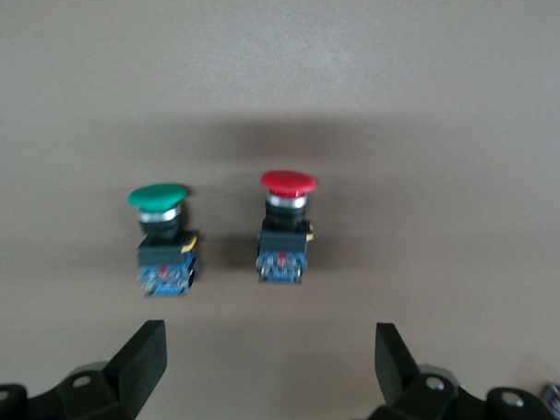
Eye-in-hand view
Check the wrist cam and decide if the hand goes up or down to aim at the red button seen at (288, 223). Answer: Up
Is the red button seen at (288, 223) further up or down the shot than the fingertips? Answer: Up
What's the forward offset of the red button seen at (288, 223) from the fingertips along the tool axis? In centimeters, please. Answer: About 9.3 cm
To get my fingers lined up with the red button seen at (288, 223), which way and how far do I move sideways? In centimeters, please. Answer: Right: 0.5 cm
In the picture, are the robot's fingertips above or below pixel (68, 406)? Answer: Above
